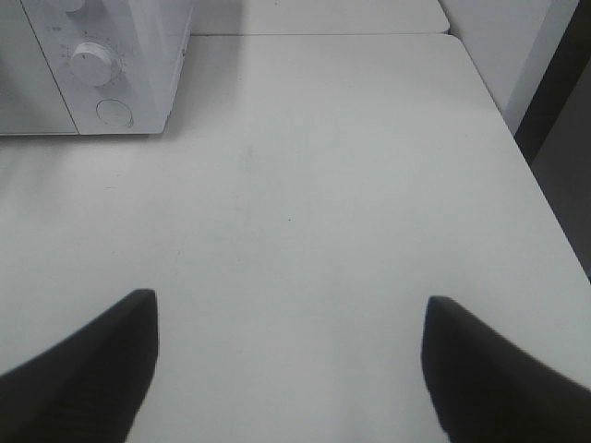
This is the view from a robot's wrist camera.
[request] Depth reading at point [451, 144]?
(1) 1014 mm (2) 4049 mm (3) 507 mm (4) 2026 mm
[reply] (3) 507 mm
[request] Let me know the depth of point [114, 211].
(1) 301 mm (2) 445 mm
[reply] (2) 445 mm
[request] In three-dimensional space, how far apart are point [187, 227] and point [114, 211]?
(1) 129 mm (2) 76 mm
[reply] (2) 76 mm
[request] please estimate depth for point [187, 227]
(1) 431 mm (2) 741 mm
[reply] (1) 431 mm
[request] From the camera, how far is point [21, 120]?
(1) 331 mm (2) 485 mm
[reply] (2) 485 mm
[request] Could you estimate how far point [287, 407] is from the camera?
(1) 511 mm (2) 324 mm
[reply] (2) 324 mm
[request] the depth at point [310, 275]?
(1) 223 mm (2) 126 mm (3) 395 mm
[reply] (3) 395 mm
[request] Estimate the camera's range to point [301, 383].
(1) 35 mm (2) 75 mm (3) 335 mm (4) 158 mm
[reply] (3) 335 mm
